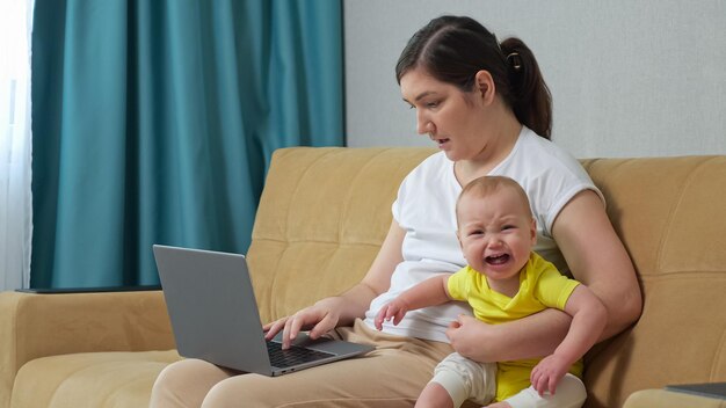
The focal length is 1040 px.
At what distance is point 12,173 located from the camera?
3.07 m

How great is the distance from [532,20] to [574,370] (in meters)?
1.21

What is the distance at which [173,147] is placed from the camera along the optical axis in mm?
3316

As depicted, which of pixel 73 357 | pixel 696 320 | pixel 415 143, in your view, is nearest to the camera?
pixel 696 320

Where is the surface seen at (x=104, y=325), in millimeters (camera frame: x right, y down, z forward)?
(-645, 303, 2605)

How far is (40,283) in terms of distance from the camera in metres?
3.14

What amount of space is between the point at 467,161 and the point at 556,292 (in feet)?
1.30

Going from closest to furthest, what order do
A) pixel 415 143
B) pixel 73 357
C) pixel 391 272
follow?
pixel 391 272
pixel 73 357
pixel 415 143

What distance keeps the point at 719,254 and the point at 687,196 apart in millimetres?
130

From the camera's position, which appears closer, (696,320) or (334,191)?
(696,320)

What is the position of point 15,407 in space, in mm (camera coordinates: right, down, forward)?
(-814, 477, 2443)

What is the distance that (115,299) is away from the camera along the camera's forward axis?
2.62 meters

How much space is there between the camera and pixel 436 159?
2.04 m

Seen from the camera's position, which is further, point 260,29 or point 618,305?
point 260,29

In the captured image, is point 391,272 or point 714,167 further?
point 391,272

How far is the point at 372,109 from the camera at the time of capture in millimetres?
3398

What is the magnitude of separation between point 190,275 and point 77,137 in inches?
58.3

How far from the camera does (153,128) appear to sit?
328 centimetres

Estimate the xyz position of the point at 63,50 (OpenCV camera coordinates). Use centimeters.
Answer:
(-91, -47, 315)

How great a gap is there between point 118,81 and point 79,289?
797 millimetres

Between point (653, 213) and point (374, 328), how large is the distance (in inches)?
21.1

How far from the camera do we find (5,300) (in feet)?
8.24

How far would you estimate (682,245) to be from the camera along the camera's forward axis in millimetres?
1683
